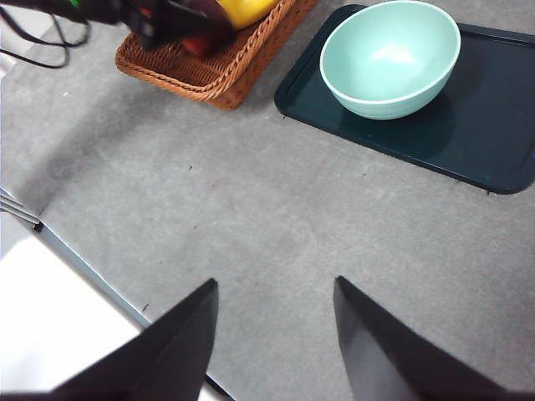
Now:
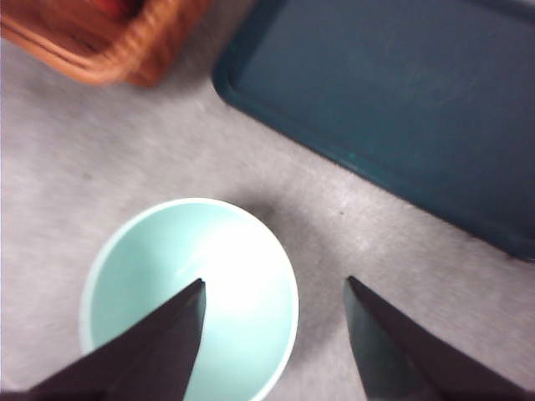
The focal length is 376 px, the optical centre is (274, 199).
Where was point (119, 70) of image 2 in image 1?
[217, 91]
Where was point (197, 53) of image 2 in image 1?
[264, 86]
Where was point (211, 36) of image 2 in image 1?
[274, 75]
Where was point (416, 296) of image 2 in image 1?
[418, 222]
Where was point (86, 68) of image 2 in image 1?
[198, 90]
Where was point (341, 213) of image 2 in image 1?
[363, 174]
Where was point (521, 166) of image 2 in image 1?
[491, 131]
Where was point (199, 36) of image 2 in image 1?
[265, 76]
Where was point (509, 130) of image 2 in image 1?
[481, 109]
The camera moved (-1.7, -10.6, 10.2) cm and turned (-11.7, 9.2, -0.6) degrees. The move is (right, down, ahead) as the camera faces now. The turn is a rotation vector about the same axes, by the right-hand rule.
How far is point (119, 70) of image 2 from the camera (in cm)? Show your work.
Same point in image 1: (217, 91)
Lens distortion: small
With the camera's turn undone = (217, 91) rotated by (11.7, -9.2, 0.6) degrees = (147, -6)
Shift in y = -6 - 70 = -76 px
Pixels from centre = -6 - 199 = -205 px
Depth = (focal length * move down - pixels from centre * move ahead) / shift = (376 * (-10.6) - (-205) * 10.2) / (-76) = (-3985.6 - (-2091)) / (-76) = -1894.6 / (-76) = 24.9 cm
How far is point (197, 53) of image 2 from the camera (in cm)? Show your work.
Same point in image 1: (264, 86)
Lens distortion: small
With the camera's turn undone = (264, 86) rotated by (11.7, -9.2, 0.6) degrees = (201, -8)
Shift in y = -8 - 53 = -61 px
Pixels from centre = -8 - 199 = -207 px
Depth = (focal length * move down - pixels from centre * move ahead) / shift = (376 * (-10.6) - (-207) * 10.2) / (-61) = (-3985.6 - (-2111.4)) / (-61) = -1874.2 / (-61) = 30.7 cm
